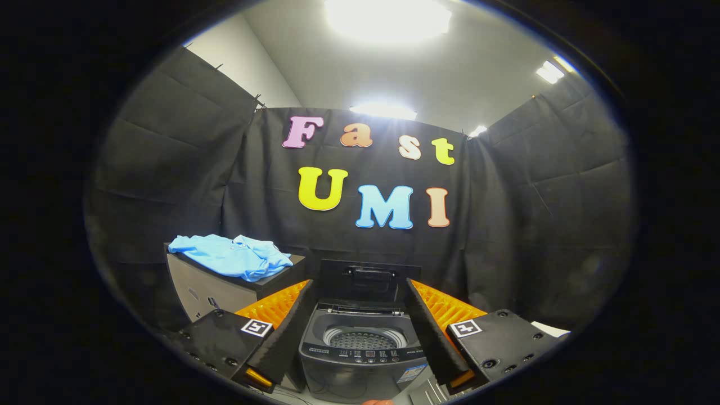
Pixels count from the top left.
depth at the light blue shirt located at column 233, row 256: 353 millimetres
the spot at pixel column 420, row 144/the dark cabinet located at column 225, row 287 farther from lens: The spot at pixel column 420, row 144
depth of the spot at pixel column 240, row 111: 933 millimetres
